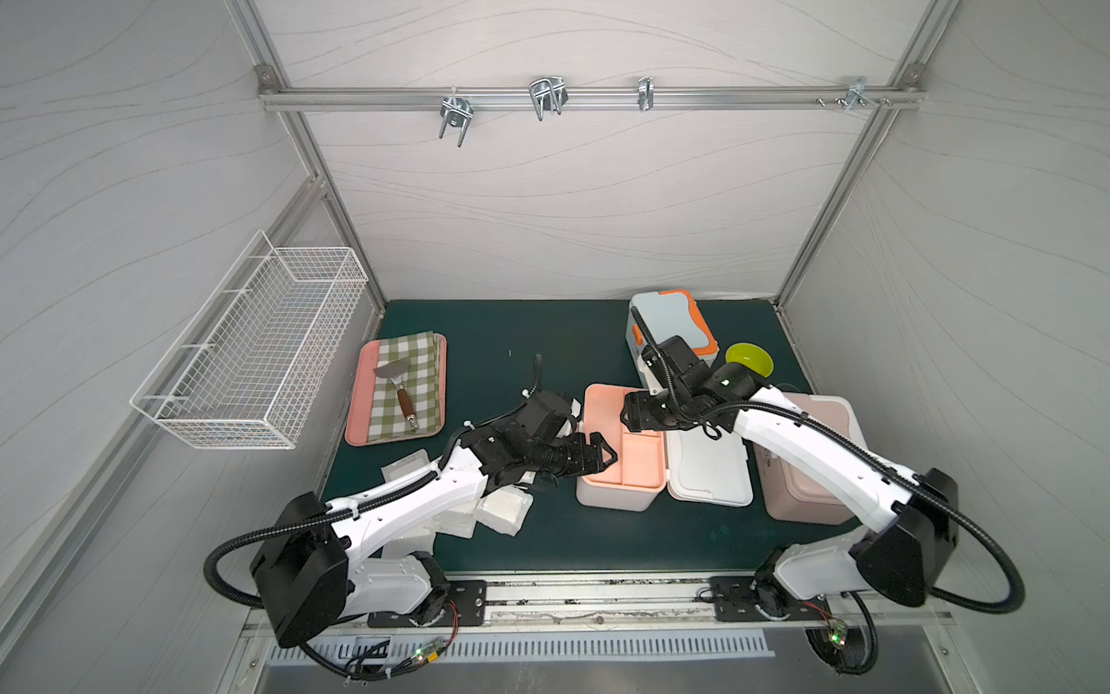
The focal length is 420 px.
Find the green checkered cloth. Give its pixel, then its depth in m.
(422, 381), 1.050 m
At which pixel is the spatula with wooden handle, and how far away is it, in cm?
(400, 367), 108.2 cm
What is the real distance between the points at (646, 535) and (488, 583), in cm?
31.3
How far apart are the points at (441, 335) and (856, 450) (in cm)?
95.3
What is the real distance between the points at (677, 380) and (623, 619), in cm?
46.2
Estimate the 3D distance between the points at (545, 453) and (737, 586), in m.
0.456
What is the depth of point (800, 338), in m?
1.209
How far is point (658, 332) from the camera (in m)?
0.975
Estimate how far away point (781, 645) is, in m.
0.716
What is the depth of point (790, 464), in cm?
50.2
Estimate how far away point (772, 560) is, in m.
0.672
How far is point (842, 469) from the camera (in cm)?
45.4
